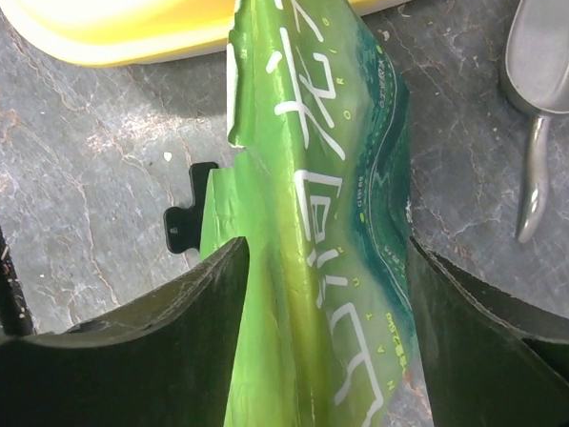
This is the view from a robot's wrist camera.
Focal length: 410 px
[request] lateral offset of the grey metal scoop from the gripper fingers? (in millimeters) Tell me briefly.
[reply] Best guess: 185 millimeters to the right.
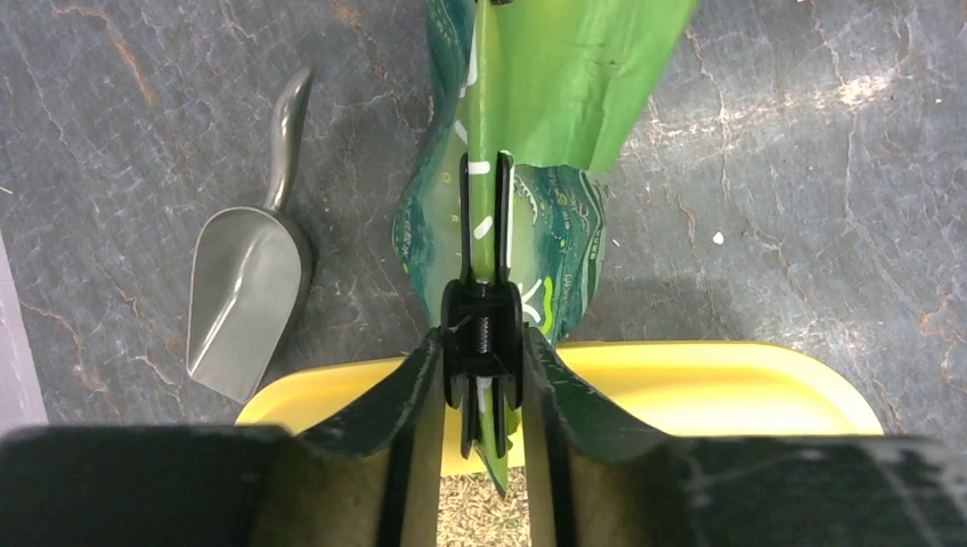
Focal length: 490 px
[request] lateral offset of the grey metal scoop from the gripper fingers? (in millimeters) Tell me briefly.
[reply] Best guess: 173 millimeters to the left.
